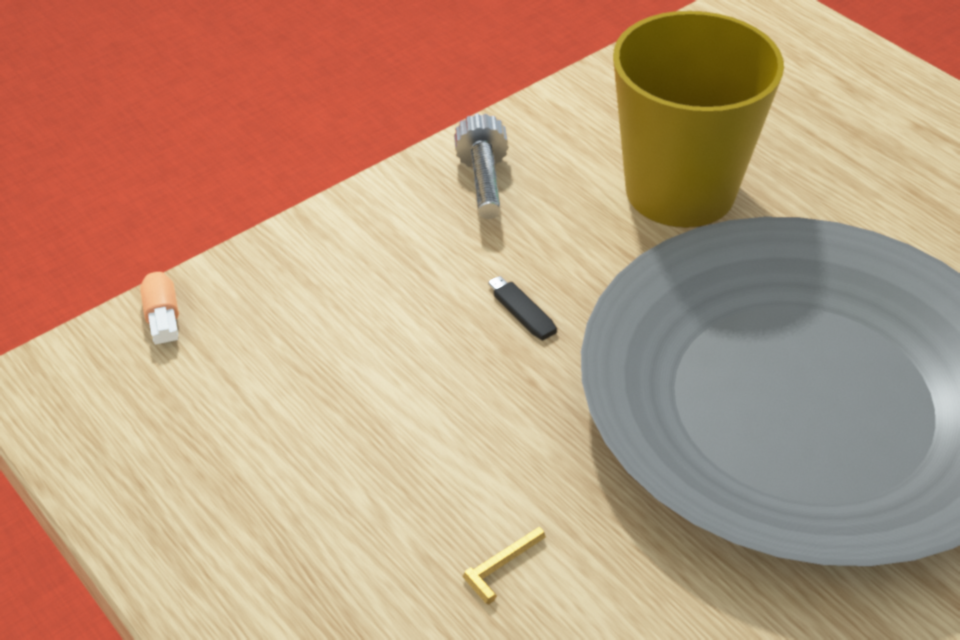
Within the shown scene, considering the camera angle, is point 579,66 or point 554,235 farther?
point 579,66

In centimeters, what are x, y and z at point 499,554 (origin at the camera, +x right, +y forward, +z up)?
(0.8, 55.1, -9.6)

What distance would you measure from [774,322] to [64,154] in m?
1.50

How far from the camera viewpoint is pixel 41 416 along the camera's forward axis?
60.9cm

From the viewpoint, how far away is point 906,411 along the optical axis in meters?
0.60

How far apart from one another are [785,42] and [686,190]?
0.620ft

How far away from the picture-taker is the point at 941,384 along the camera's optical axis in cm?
61.2

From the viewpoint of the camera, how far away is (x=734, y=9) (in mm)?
833

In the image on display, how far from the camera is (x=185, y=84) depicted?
6.686 ft

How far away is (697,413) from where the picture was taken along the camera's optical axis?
60.4cm

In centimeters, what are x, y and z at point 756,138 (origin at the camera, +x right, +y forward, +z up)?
(13.6, 66.3, 9.0)

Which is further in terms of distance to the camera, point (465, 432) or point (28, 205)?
point (28, 205)

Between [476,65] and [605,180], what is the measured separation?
138.6 cm

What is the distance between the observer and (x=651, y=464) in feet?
1.86

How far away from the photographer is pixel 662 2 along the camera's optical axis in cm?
218.5

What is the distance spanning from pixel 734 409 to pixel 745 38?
0.20 metres
